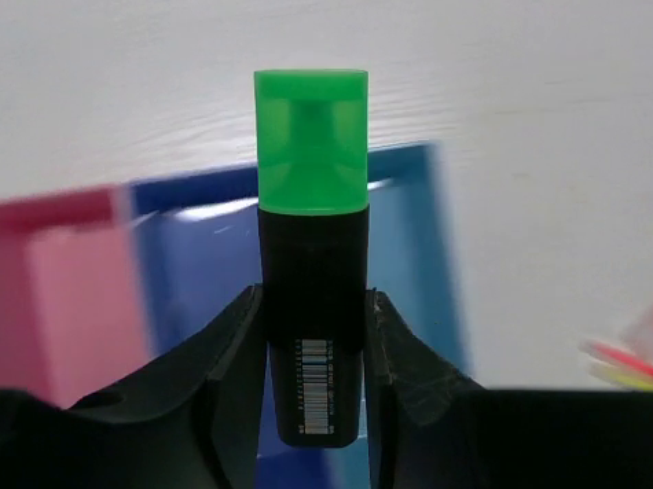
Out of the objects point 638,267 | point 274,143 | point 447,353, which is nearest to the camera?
point 274,143

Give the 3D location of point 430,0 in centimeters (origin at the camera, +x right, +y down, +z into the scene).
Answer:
(6.5, -15.1, 33.1)

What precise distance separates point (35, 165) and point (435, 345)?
25.2 cm

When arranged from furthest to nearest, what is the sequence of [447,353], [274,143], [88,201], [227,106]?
[227,106] → [447,353] → [88,201] → [274,143]

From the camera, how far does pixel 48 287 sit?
0.994ft

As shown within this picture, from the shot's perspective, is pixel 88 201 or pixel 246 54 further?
pixel 246 54

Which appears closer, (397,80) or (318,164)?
(318,164)

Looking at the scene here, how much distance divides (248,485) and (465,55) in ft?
0.98

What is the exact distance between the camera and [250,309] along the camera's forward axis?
0.409ft

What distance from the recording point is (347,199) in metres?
0.12

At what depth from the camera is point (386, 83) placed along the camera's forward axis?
32.8 cm

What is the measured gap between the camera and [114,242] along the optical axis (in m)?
0.31

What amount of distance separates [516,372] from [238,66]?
253mm

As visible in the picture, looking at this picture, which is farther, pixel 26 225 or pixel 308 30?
pixel 308 30

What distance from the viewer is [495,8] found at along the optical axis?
0.34 meters

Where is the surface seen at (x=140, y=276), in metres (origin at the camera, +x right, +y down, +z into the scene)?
(-0.083, 0.014, 0.243)

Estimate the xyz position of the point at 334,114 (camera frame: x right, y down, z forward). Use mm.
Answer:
(2, -27, 111)

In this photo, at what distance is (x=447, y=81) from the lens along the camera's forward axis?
1.090 ft

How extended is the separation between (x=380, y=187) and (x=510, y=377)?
14.4cm

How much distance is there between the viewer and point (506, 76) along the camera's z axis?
336 mm

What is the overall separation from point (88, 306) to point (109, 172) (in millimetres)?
77

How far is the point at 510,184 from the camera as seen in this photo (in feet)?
1.10
